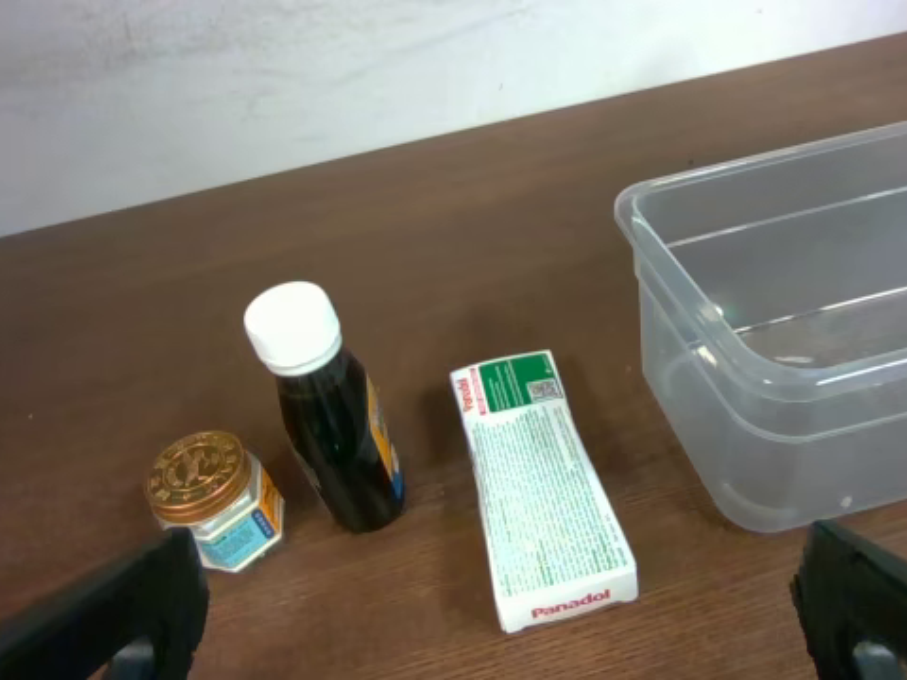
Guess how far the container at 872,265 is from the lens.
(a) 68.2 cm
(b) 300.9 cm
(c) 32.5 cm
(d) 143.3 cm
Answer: c
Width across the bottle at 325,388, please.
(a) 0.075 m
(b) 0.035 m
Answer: b
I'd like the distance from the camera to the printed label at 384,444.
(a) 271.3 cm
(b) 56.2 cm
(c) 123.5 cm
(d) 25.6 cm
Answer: d
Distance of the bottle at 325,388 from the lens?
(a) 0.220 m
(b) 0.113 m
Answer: a
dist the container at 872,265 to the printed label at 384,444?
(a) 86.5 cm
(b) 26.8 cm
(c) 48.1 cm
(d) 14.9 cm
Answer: b
